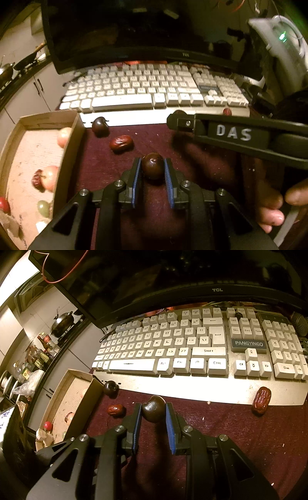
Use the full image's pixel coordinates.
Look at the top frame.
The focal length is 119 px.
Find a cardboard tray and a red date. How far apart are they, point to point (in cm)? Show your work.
Cardboard tray: at (75, 133), depth ≈ 13.6 cm
Red date: at (121, 143), depth ≈ 14.3 cm
Offset in the image plane ≈ 6.7 cm
Depth offset = 14.3 − 13.6 = 0.7 cm
Distance = √(offset in the image plane² + depth offset²) = √(6.7² + 0.7²) = 6.7 cm
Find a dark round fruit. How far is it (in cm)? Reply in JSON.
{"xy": [152, 165], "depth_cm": 11.1}
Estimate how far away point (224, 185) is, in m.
0.122
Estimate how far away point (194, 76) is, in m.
0.243
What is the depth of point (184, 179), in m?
0.086
